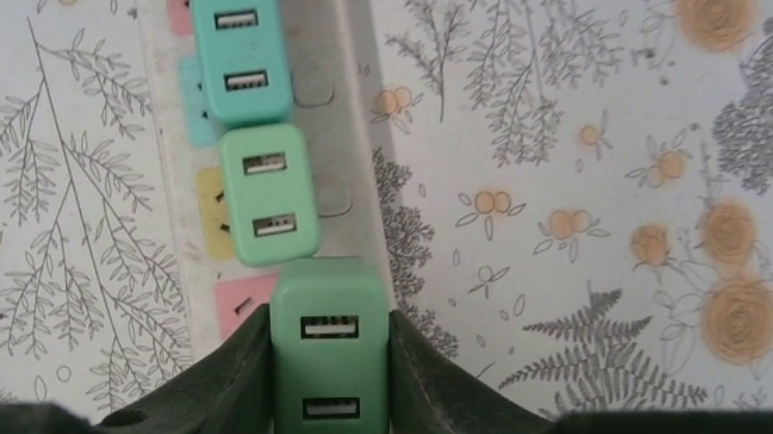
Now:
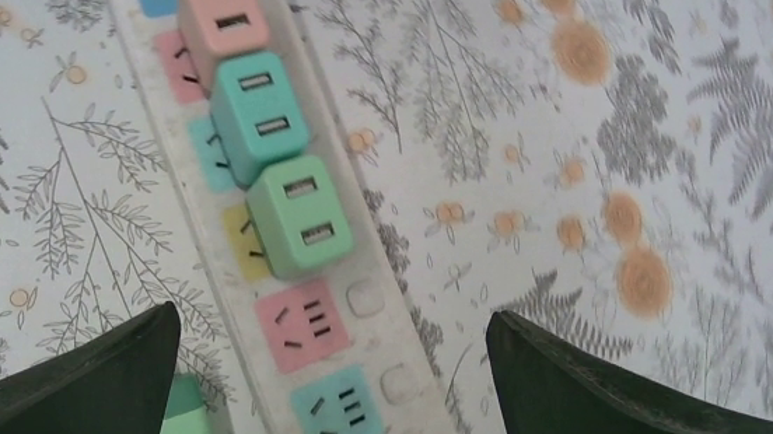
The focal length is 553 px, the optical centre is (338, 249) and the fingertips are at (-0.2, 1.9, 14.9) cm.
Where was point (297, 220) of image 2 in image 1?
[252, 204]
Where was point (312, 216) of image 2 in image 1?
[273, 202]
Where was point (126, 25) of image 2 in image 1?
out of view
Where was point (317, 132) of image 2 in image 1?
[333, 85]
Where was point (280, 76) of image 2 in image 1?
[269, 16]
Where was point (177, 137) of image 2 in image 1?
[163, 74]
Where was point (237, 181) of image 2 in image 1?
[217, 139]
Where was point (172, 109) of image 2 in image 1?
[165, 40]
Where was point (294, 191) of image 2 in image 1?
[257, 167]
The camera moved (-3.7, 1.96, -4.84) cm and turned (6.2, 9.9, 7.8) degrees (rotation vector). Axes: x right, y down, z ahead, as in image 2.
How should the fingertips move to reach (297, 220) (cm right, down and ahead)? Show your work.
In image 1: (252, 204)
Lens distortion: small
With the camera's turn undone = (252, 204) rotated by (-6.2, -9.9, -7.8) degrees = (149, 283)
Disparity in x = 149 - 297 = -148 px
Pixels from centre = 149 - 338 = -189 px
Depth = (focal length * move right - pixels from centre * move ahead) / disparity = (553 * (-3.7) - (-189) * (-4.84)) / (-148) = (-2046.1 - 914.76) / (-148) = -2960.86 / (-148) = 20.0 cm
Right of the camera = (x - centre x) * depth / focal length = (297 - 338) * 20.0 / 553 = -1.5 cm
Down from the camera = (y - centre y) * depth / focal length = (220 - 249) * 20.0 / 553 = -1.0 cm
Offset = (right, down, depth) - fingertips = (-1.5, -1.0, 20.0) - (-0.2, 1.9, 14.9) = (-1.3, -2.9, 5.1) cm
Between the fingers? no
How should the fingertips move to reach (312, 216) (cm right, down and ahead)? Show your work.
In image 1: (273, 202)
Lens distortion: small
With the camera's turn undone = (273, 202) rotated by (-6.2, -9.9, -7.8) degrees = (172, 278)
Disparity in x = 172 - 312 = -140 px
Pixels from centre = 172 - 338 = -166 px
Depth = (focal length * move right - pixels from centre * move ahead) / disparity = (553 * (-3.7) - (-166) * (-4.84)) / (-140) = (-2046.1 - 803.44) / (-140) = -2849.54 / (-140) = 20.4 cm
Right of the camera = (x - centre x) * depth / focal length = (312 - 338) * 20.4 / 553 = -1.0 cm
Down from the camera = (y - centre y) * depth / focal length = (216 - 249) * 20.4 / 553 = -1.2 cm
Offset = (right, down, depth) - fingertips = (-1.0, -1.2, 20.4) - (-0.2, 1.9, 14.9) = (-0.8, -3.1, 5.5) cm
Between the fingers? no
